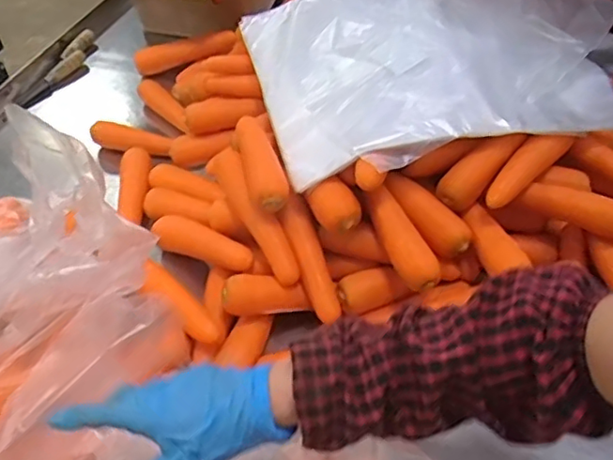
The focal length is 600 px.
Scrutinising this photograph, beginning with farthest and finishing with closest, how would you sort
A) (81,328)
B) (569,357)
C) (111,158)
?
1. (111,158)
2. (81,328)
3. (569,357)

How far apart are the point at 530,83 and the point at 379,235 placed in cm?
26.2

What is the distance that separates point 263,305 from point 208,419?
0.735 feet

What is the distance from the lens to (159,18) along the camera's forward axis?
1162 millimetres

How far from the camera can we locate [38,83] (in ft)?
3.486

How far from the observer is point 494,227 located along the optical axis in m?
0.655

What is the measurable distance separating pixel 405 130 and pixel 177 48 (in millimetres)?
587

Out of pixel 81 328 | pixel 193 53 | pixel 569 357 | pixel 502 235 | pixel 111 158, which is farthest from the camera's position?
pixel 193 53

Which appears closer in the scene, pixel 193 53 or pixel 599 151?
pixel 599 151

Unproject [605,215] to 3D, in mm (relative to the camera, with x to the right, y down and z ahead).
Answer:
(332, -16, 652)

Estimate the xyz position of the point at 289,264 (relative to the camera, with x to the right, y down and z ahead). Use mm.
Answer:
(-18, 37, 663)

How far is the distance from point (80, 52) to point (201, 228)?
59.8 centimetres

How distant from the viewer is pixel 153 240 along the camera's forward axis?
0.562 m

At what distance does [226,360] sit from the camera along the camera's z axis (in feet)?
2.106

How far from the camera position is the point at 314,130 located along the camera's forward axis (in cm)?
68.9

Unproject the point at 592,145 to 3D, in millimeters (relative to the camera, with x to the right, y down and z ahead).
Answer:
(344, -102, 699)

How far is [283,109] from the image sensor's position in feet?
2.380

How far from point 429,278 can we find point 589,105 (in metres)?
0.327

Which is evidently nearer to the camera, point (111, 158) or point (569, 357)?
point (569, 357)

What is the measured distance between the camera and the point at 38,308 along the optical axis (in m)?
0.602

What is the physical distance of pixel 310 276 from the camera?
66.0 cm

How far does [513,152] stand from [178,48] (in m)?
0.655
